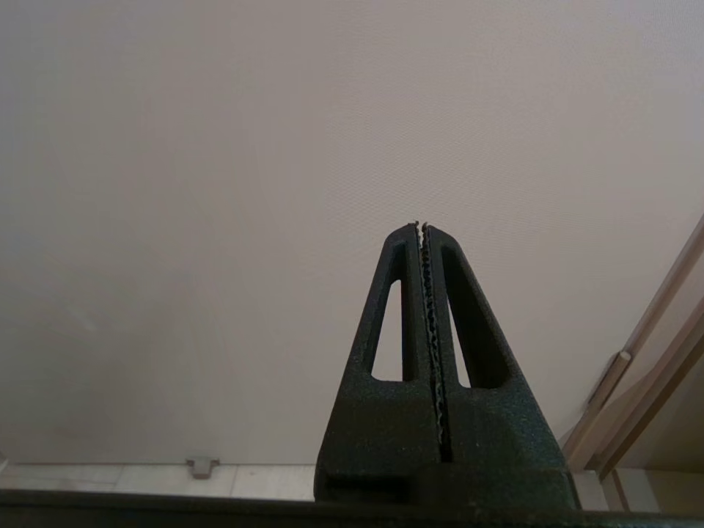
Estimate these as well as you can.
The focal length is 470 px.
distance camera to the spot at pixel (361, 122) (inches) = 17
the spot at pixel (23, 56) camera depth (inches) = 15
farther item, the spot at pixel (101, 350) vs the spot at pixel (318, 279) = spot at pixel (101, 350)
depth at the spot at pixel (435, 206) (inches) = 19
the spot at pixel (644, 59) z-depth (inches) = 15
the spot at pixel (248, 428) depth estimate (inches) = 30
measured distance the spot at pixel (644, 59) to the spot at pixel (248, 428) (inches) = 28
